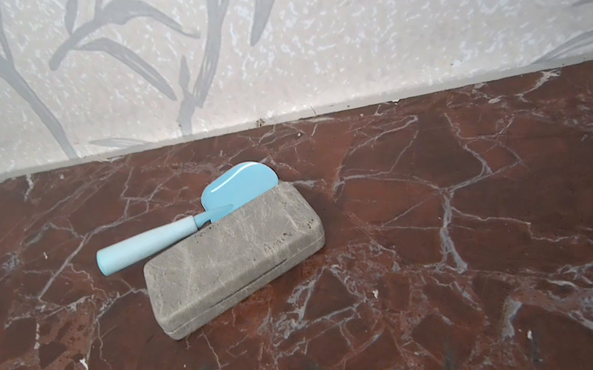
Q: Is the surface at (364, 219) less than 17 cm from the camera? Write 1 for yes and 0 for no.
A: 0
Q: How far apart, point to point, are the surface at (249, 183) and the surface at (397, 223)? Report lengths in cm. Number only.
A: 15.6
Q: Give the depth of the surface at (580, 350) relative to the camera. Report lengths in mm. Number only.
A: 258
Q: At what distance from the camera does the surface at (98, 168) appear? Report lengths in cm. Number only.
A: 49.2
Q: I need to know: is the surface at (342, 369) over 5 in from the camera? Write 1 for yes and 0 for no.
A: 1
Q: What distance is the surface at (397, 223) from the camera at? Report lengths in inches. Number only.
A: 13.6
